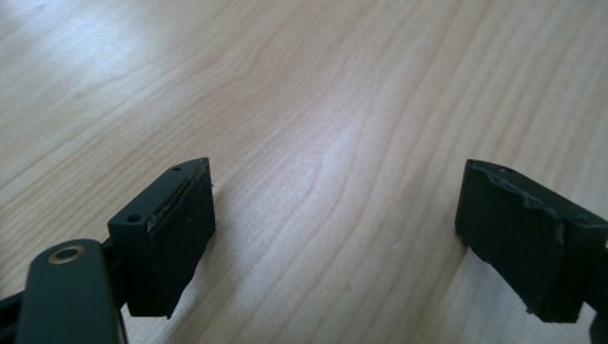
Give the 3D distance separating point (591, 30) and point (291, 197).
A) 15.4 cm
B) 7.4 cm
A
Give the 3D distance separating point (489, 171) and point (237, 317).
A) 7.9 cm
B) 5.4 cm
A
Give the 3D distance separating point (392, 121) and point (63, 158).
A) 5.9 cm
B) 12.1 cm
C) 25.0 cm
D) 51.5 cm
B
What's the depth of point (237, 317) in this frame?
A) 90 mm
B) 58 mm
A
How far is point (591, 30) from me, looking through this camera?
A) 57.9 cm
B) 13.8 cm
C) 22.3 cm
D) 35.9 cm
B
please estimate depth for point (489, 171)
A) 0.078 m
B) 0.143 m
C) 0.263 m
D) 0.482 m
A
